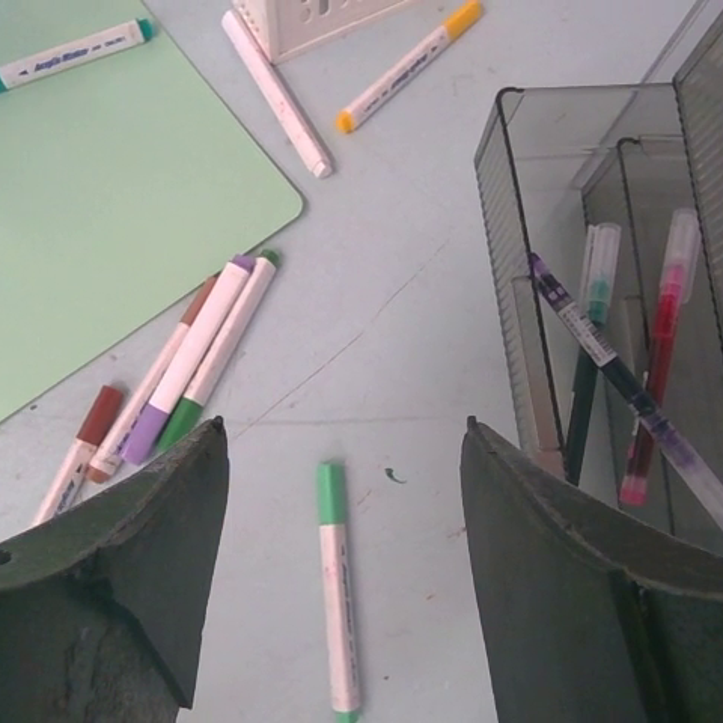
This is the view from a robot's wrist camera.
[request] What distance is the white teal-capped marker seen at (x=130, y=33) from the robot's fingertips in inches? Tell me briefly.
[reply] About 13.6 inches straight-line.
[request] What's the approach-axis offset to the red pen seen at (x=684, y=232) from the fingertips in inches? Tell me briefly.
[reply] 6.1 inches along the approach axis.
